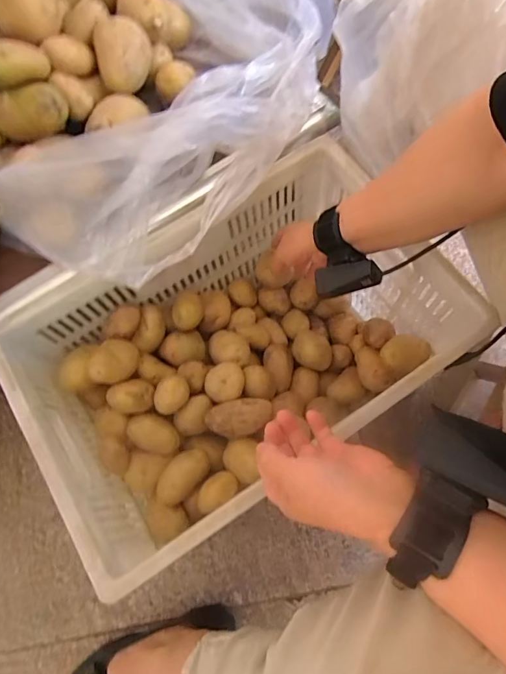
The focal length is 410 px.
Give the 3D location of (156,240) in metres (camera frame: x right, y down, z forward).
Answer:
(-0.110, -0.111, 0.481)

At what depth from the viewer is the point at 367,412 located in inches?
15.52

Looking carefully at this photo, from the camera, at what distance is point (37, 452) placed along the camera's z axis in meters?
0.42

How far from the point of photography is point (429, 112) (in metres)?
0.36

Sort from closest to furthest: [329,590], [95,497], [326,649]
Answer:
[326,649] < [95,497] < [329,590]

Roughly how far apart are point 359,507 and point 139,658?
1.355ft

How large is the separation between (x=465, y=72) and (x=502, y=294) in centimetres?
19.0

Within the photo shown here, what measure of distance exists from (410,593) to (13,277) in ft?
1.65

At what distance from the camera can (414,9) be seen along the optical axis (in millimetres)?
349

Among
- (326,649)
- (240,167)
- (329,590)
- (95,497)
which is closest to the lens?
(326,649)

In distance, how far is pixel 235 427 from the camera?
1.622 feet

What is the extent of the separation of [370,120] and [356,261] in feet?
0.53

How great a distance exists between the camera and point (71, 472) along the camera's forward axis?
430 millimetres

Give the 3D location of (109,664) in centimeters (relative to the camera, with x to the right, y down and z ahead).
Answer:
(-18.6, 42.8, 53.3)

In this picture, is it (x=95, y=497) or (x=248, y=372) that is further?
(x=248, y=372)

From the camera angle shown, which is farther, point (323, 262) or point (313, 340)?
point (313, 340)

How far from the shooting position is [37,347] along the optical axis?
524 mm

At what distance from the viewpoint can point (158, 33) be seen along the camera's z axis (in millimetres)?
529

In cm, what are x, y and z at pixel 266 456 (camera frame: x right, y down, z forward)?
(1.1, 9.1, 30.8)

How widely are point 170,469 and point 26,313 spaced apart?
0.793ft

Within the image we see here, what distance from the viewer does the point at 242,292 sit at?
643 millimetres

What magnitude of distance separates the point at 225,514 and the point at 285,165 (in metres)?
0.40
